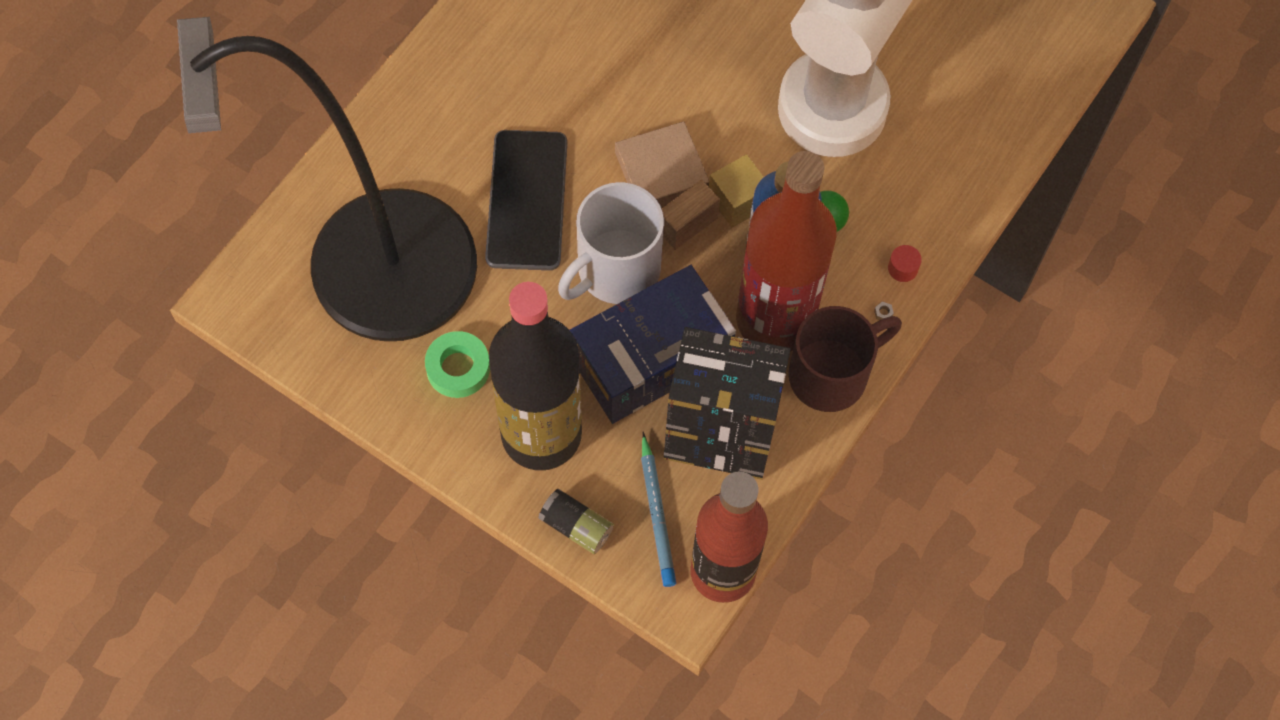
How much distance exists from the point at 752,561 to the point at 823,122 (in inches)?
19.07

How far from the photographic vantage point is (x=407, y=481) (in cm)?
249.8

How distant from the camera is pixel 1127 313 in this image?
2608 mm

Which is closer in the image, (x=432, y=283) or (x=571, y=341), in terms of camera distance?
(x=571, y=341)

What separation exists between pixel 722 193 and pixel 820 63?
0.159m

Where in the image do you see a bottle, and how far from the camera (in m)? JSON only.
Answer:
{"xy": [729, 540], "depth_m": 1.530}

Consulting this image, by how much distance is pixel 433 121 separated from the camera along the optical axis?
186.2 cm

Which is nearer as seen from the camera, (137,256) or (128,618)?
(128,618)

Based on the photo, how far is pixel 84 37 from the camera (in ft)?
9.042

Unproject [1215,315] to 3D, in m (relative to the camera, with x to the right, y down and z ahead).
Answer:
(0.809, -0.063, 2.609)

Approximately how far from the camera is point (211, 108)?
4.633 ft

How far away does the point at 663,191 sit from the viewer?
181.1cm

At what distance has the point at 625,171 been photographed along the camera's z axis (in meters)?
1.826

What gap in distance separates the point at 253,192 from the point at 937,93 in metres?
1.157

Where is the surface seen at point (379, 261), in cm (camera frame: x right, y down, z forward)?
(-25.0, -9.4, 178.2)

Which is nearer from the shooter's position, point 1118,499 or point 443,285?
point 443,285

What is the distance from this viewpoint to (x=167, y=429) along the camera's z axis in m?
2.521

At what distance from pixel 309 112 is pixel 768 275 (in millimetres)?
1275
